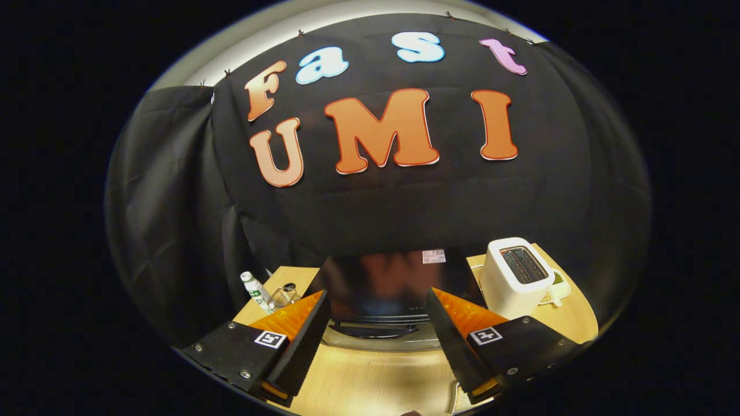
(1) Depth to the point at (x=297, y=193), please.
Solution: ~70.6 centimetres
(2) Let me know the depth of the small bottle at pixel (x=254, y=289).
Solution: ~38.0 centimetres
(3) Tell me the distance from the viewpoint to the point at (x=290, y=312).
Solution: ~10.6 centimetres
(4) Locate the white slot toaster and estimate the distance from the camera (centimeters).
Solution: (x=514, y=278), 27.3 centimetres
